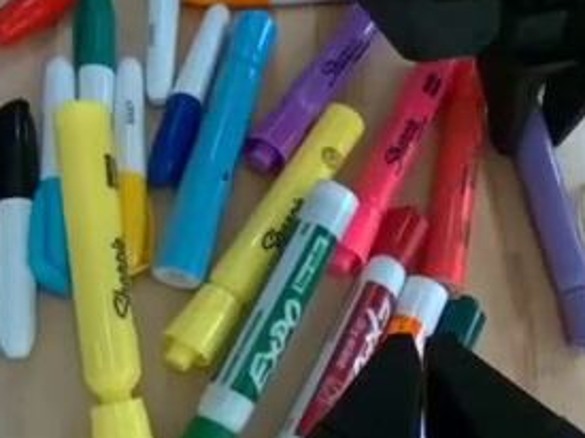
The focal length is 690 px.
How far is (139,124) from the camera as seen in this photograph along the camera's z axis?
0.850ft

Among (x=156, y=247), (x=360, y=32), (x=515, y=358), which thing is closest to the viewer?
(x=156, y=247)

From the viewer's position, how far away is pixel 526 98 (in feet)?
0.92

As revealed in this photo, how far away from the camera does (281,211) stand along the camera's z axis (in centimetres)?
25.5

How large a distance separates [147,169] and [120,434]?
0.10m

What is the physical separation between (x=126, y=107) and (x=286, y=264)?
82 millimetres

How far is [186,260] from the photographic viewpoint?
0.778 feet

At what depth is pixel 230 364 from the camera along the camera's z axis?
0.23 m

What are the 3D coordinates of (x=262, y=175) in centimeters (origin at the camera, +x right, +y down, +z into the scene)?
(-1.1, -1.7, 27.5)

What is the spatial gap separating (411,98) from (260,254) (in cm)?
10.3

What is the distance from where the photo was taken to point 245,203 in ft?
0.88

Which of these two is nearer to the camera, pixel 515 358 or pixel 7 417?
pixel 7 417

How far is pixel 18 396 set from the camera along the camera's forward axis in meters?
0.22

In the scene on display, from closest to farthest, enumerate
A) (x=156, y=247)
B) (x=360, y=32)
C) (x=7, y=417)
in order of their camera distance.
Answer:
(x=7, y=417)
(x=156, y=247)
(x=360, y=32)

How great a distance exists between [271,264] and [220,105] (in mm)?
64

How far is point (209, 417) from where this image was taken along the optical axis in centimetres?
22.1

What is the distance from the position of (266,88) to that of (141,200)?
0.258ft

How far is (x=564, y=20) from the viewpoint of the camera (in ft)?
0.81

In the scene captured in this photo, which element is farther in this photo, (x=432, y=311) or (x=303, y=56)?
(x=303, y=56)

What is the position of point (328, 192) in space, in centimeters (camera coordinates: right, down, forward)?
(1.4, -1.0, 25.5)

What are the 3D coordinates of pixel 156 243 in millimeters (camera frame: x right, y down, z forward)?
(-47, 9, 251)

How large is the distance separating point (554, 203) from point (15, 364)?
22.1 centimetres

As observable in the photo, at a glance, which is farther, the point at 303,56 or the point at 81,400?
the point at 303,56
